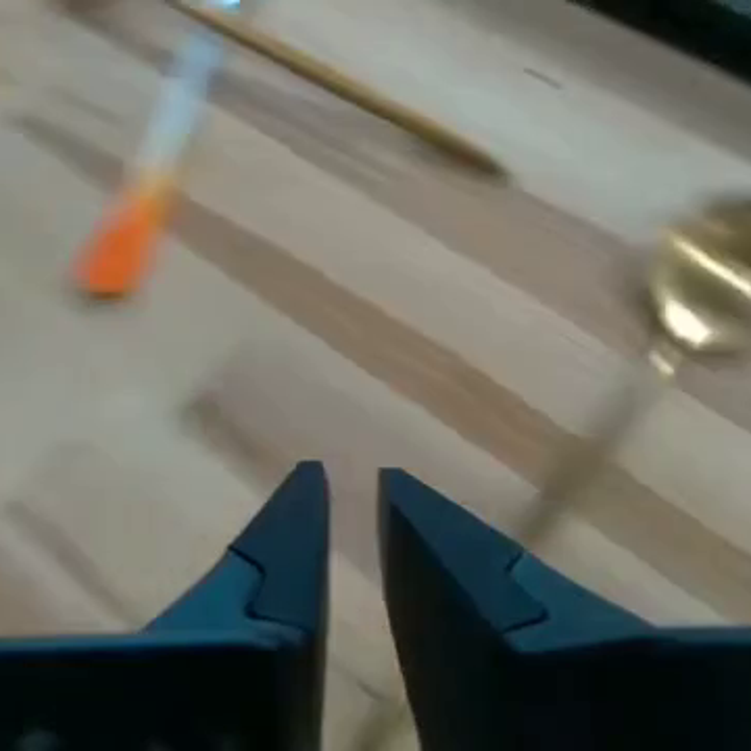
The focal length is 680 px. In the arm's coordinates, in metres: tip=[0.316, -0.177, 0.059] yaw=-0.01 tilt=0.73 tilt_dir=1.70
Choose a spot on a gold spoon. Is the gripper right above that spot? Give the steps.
Gold spoon: at (733, 284)
Where the gripper would land: (376, 542)
Offset right in the picture ≈ 0.096 m
Offset up in the picture ≈ 0.064 m
Picture right, in the arm's axes = (cos(yaw), sin(yaw)) = (cos(-0.01), sin(-0.01)) = (1.000, -0.010)
Picture up, in the arm's axes = (-sin(yaw), cos(yaw)) = (0.010, 1.000)
Move = offset right * picture right + offset up * picture up = 0.096 * (1.000, -0.010) + 0.064 * (0.010, 1.000) = (0.097, 0.063) m
New position = tip + move = (0.316, -0.177) + (0.097, 0.063) = (0.413, -0.114) m
Distance to move = sqrt(0.097^2 + 0.063^2) = 0.116 m
Lined up (within 0.02 m)? 0.116 >= 0.02, so no
